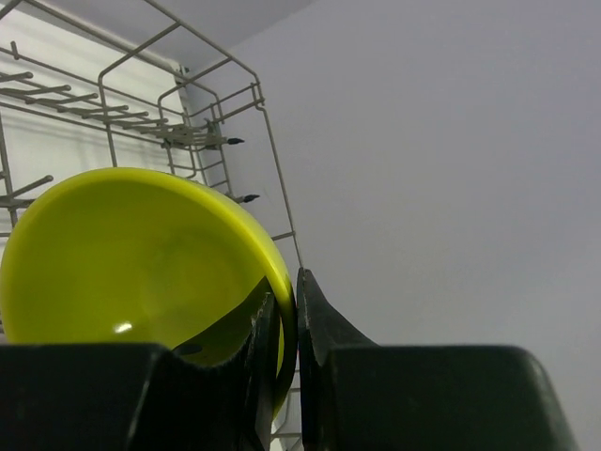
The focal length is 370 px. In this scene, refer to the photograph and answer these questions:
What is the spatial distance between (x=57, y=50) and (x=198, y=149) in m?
0.197

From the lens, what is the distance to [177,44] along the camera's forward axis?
0.573 m

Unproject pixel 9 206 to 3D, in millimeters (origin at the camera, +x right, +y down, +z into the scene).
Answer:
(-240, -18, 301)

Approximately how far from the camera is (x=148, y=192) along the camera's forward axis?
0.140 meters

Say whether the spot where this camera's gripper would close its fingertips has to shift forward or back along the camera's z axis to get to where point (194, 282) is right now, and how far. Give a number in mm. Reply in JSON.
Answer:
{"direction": "forward", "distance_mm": 28}

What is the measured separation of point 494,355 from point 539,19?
0.575 metres

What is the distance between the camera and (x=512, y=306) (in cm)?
49.3

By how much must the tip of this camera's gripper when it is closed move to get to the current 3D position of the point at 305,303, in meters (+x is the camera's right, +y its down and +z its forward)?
(0.006, 0.002, -0.046)

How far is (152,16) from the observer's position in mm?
493

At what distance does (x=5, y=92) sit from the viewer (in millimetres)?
329

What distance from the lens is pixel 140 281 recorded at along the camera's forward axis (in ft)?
0.571

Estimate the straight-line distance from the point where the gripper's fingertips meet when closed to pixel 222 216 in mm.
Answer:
44

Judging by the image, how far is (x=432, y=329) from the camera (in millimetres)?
536

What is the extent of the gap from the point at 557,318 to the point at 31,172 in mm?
618

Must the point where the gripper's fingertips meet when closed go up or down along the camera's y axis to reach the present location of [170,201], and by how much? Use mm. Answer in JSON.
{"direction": "up", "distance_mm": 30}

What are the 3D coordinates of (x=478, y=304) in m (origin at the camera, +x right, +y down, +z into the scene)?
(0.243, 0.106, 0.509)

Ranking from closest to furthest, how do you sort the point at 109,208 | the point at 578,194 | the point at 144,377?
the point at 144,377 → the point at 109,208 → the point at 578,194

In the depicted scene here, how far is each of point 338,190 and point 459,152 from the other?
0.590ft

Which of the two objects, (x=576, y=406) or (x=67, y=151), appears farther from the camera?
(x=576, y=406)

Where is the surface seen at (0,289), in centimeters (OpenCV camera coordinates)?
(-10.9, 2.2, 13.3)

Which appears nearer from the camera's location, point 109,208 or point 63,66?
point 109,208

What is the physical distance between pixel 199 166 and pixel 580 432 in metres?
0.621

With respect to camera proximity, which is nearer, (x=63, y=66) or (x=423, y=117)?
(x=63, y=66)

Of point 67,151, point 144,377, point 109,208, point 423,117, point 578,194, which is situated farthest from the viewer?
point 423,117

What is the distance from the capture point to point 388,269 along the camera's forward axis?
1.821 feet

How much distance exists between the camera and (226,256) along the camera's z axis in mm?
168

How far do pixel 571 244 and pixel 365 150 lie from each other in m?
0.294
